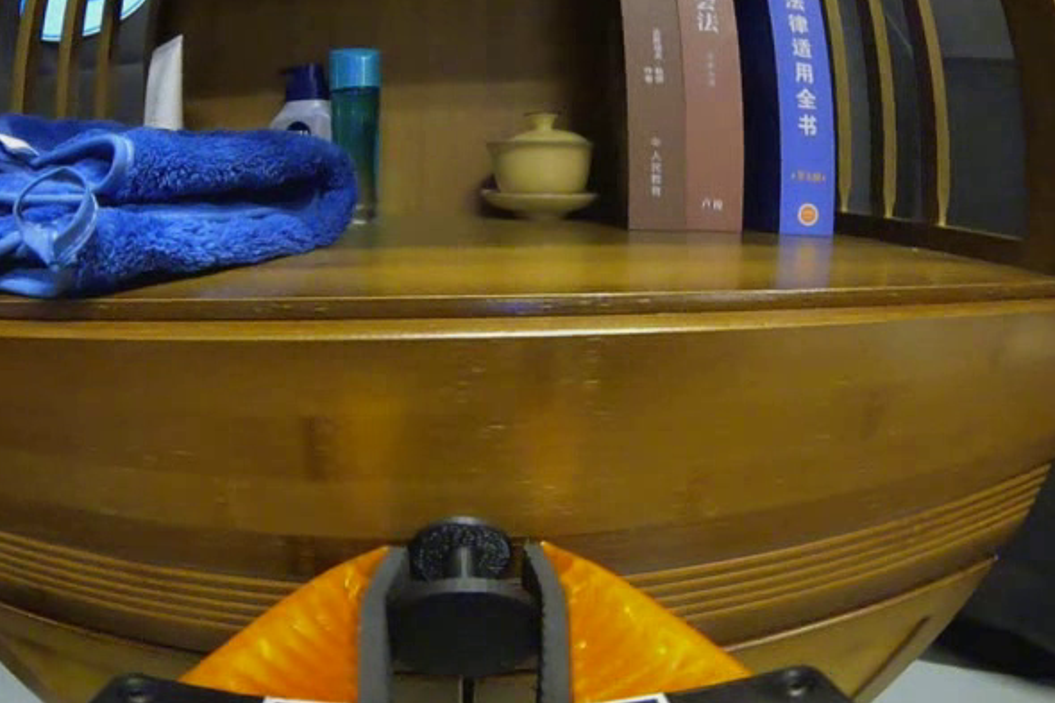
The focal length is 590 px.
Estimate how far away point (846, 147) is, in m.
0.311
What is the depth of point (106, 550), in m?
0.146
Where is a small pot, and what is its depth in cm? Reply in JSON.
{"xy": [540, 160], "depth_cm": 37.5}
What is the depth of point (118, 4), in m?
0.334
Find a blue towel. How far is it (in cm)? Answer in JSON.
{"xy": [88, 204], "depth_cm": 12.7}
